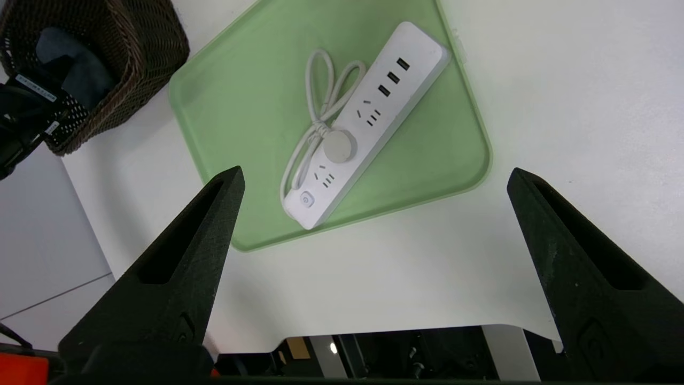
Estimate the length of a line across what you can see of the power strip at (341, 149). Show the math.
Actual span ≈ 23.5 cm
Endpoints: (291, 216), (429, 36)
Apparent span = √((429 - 291)² + (216 - 36)²) = 227 px
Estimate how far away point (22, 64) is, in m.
0.524
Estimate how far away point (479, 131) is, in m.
0.313
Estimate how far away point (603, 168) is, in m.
0.274
